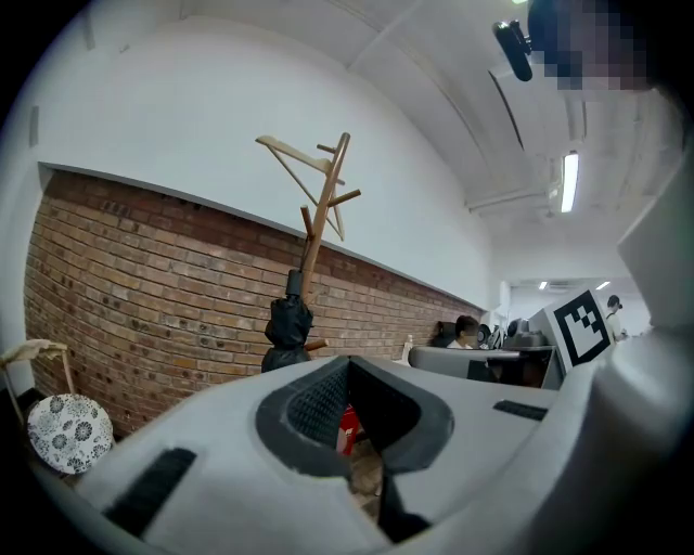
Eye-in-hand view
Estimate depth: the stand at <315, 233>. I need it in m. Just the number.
0.391

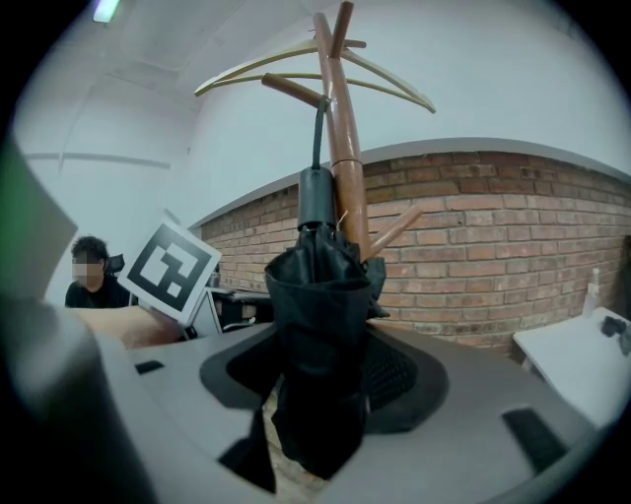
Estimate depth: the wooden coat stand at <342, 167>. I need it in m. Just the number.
0.134

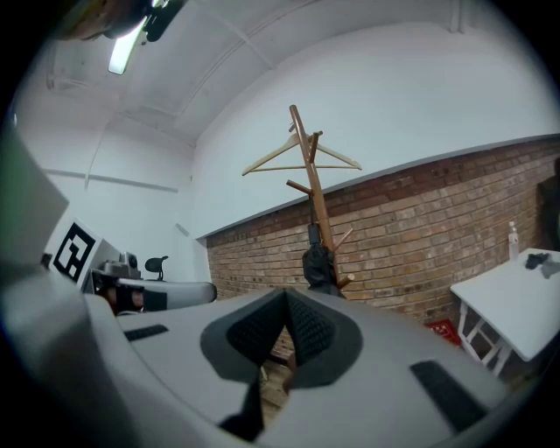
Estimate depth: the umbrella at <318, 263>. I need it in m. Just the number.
0.301

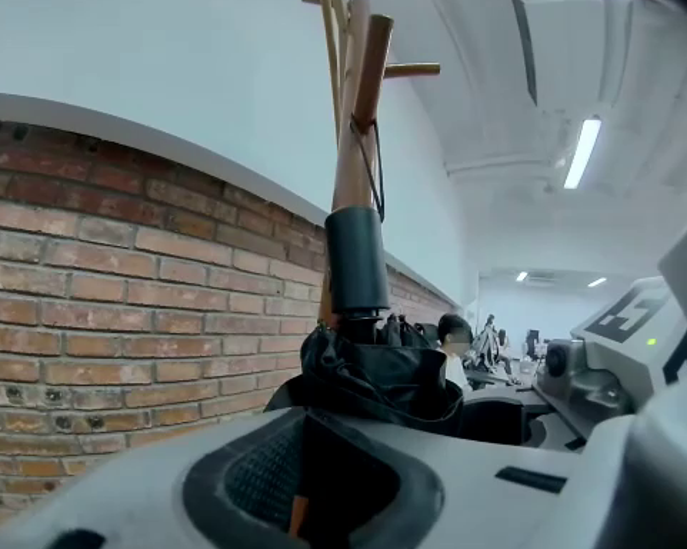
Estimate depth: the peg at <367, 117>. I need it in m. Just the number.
0.156

